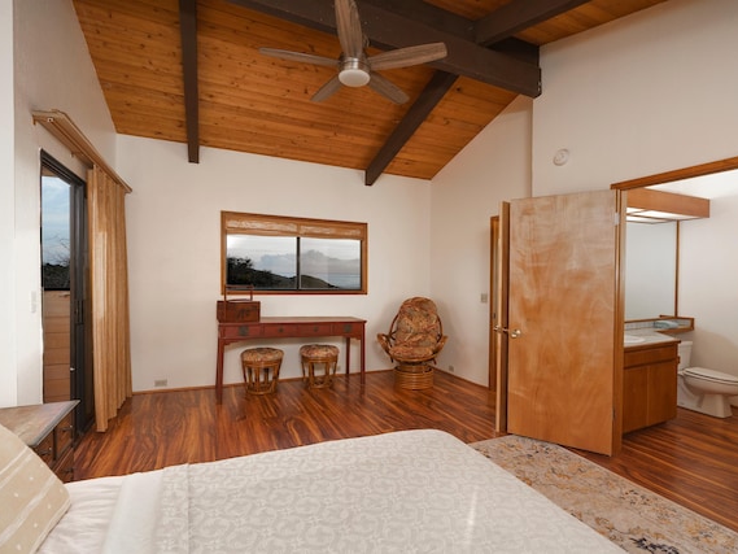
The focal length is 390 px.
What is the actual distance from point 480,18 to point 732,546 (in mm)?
3843

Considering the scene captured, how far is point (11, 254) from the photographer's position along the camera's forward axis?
2004mm

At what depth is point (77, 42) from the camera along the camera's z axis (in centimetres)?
306

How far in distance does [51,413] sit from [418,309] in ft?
12.6

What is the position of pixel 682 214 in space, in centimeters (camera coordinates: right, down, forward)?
(323, -64, 394)

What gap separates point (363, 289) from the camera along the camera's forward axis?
536 cm

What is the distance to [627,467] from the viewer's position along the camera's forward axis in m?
2.70

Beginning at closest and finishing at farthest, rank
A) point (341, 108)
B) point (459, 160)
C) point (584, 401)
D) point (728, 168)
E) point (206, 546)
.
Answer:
point (206, 546) < point (728, 168) < point (584, 401) < point (341, 108) < point (459, 160)

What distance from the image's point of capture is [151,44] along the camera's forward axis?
3.34 metres

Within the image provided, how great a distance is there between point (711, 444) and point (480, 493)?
9.85ft

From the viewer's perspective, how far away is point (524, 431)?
10.7ft

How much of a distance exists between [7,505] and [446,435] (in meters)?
1.46

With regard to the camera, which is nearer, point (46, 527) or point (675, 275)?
point (46, 527)

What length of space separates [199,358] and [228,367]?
343mm

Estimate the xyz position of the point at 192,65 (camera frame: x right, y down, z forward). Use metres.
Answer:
(-1.44, -1.73, 3.26)

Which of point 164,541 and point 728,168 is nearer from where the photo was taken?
point 164,541

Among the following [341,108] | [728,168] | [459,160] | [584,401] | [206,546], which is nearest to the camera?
[206,546]

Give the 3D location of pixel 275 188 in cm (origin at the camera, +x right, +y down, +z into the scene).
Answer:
(-114, -108, 487)

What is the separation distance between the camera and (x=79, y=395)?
3.20 metres

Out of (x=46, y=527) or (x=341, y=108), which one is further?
(x=341, y=108)

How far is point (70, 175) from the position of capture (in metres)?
2.89

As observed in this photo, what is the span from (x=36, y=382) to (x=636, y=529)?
339cm

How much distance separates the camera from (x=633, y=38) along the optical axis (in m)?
2.85
